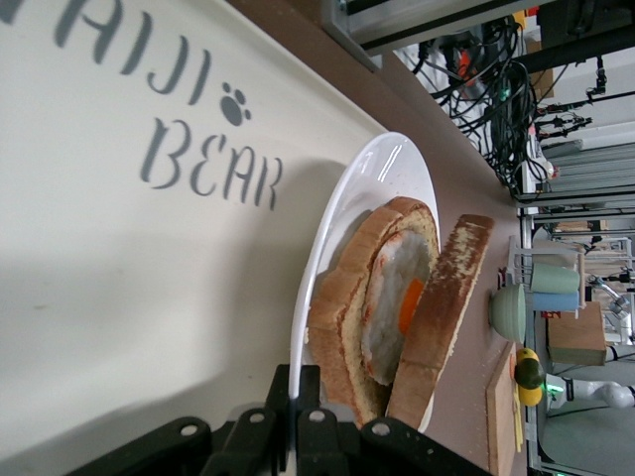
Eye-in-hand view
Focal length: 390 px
**Question:** How far is the plate at (372, 184) from me, looking through this camera?
A: 74.8 cm B: 41.2 cm C: 12.5 cm D: 22.7 cm
**Answer:** D: 22.7 cm

**Question:** Calculate the distance from the slice at (445, 307) to the egg at (398, 303).
A: 4.2 cm B: 6.8 cm
**Answer:** A: 4.2 cm

**Question:** Distance from camera: which is greater, the slice at (445, 307) or the egg at (398, 303)?
A: the egg B: the slice
**Answer:** A: the egg

**Question:** The spot at pixel (179, 254) to the plate at (372, 184), how far?
A: 12.0 cm B: 113.7 cm C: 25.4 cm D: 53.7 cm
**Answer:** A: 12.0 cm

**Question:** Measure the spot at pixel (128, 64) to the spot at pixel (377, 443), straight line.
A: 22.2 cm B: 15.2 cm C: 10.4 cm D: 7.2 cm
**Answer:** B: 15.2 cm

**Question:** What is the distance between the camera and the spot at pixel (377, 443)?
A: 10.3 cm B: 6.4 cm C: 16.7 cm
**Answer:** A: 10.3 cm

